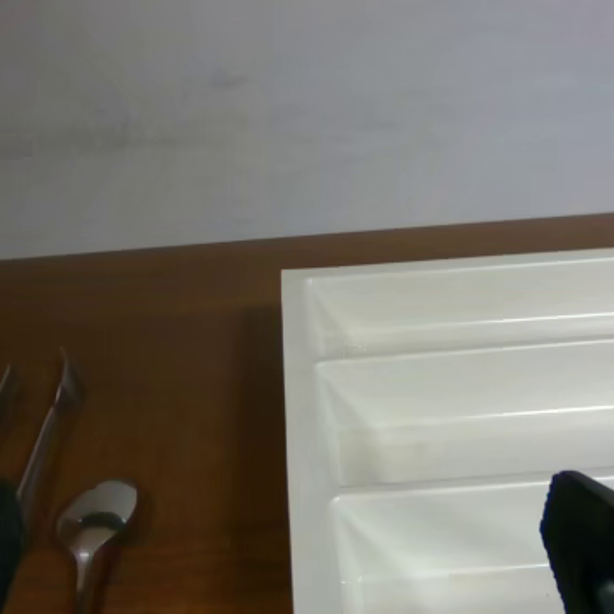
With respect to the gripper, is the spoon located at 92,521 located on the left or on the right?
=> left
